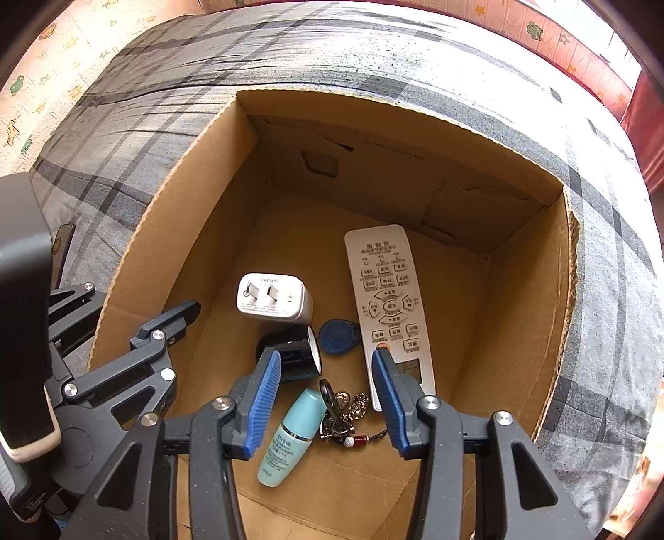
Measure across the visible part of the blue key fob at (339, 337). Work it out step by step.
Real span ≈ 2.7 cm
Endpoints: (337, 318), (342, 354)
Span in the image = sqrt((342 - 337)^2 + (354 - 318)^2) = 36 px
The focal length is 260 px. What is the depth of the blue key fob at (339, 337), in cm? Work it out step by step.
Depth = focal length * real span / span in the image = 260 * 2.7 / 36 = 19.5 cm
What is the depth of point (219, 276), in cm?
20.0
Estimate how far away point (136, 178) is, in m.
0.271
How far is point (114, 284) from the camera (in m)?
0.102
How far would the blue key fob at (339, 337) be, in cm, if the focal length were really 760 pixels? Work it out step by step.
Depth = focal length * real span / span in the image = 760 * 2.7 / 36 = 57.0 cm
